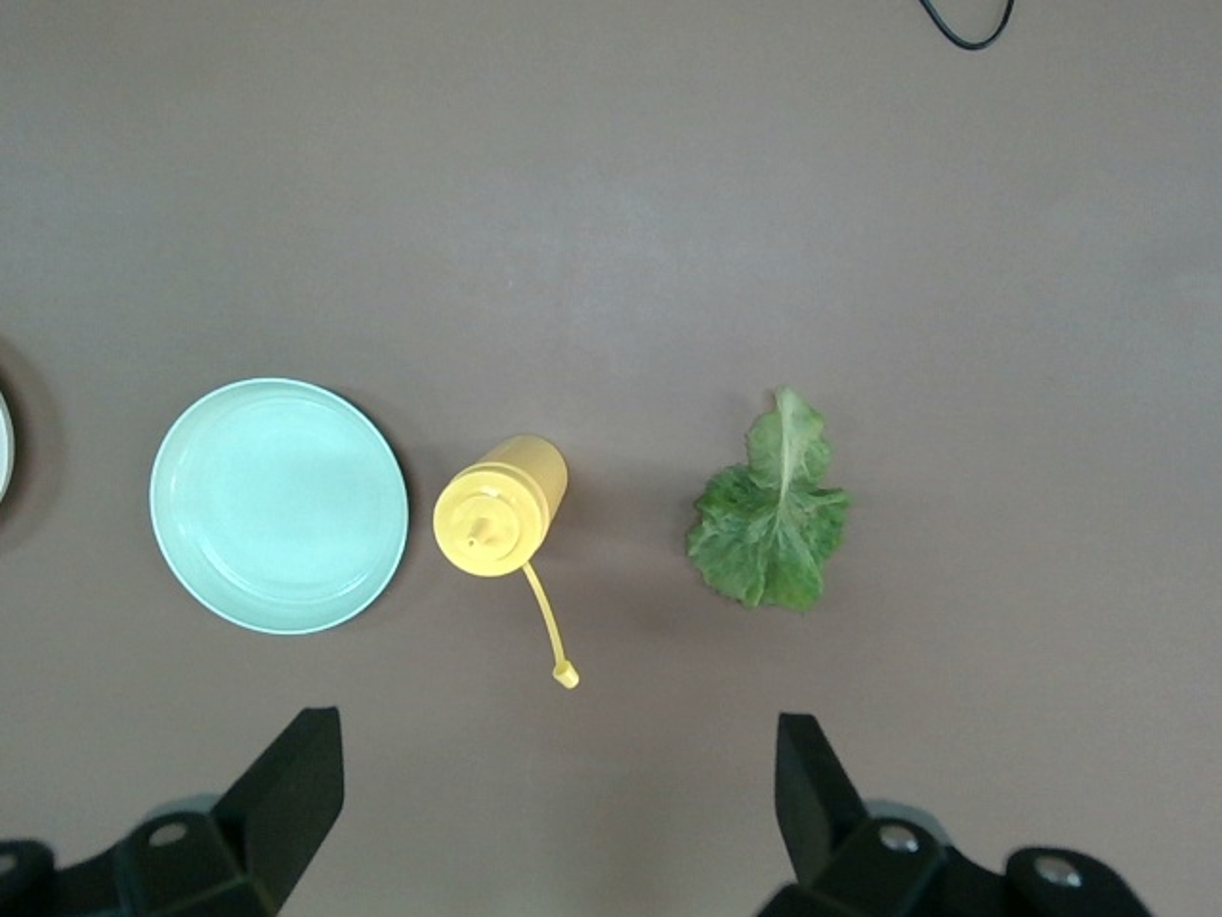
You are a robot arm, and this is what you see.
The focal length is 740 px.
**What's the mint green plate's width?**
Roughly 19.5 centimetres

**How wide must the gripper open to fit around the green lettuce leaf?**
Roughly 10.4 centimetres

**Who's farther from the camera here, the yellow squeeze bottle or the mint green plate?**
The mint green plate

